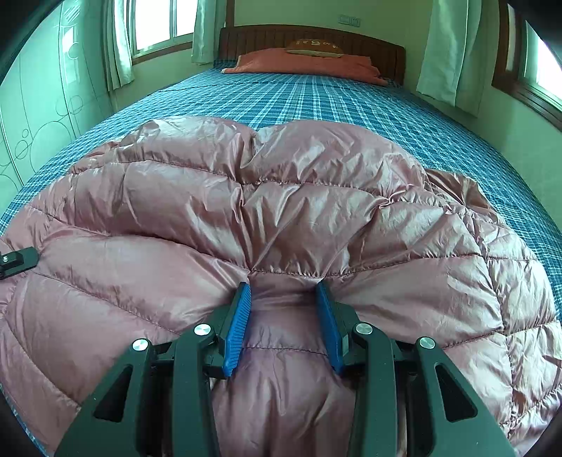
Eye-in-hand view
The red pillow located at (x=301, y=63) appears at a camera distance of 905 mm.
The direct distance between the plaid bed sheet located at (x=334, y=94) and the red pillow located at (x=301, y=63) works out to 622 mm.
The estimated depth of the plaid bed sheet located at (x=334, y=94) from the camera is 558 mm.
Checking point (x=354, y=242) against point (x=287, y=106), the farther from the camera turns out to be point (x=287, y=106).
